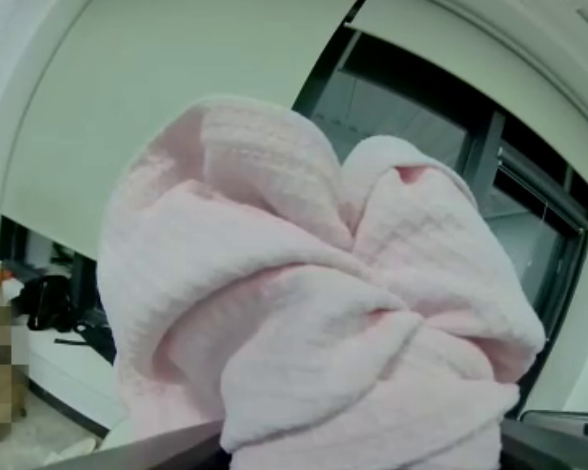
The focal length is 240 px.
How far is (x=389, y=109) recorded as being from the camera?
1283mm

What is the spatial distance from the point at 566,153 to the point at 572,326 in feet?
3.32

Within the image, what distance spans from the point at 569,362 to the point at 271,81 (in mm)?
2014

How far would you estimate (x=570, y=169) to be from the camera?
855mm

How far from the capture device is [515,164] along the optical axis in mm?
914

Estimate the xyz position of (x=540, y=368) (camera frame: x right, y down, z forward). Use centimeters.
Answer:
(142.1, 72.0, 80.7)

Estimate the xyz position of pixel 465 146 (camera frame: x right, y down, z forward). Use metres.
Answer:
(0.864, -0.529, 1.114)

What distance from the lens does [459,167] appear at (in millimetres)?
1113

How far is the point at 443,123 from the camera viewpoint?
1.25 m

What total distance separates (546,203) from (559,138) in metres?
0.39

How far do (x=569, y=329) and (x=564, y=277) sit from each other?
33.4 cm

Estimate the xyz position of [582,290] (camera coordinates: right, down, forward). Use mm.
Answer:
(1589, 199, 749)

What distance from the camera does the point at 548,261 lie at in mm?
1028

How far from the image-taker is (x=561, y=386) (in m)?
0.63

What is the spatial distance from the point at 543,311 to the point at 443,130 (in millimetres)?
1293

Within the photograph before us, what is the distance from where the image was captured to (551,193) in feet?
2.90

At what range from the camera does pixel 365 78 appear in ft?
4.22

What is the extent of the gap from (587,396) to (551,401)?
222 mm
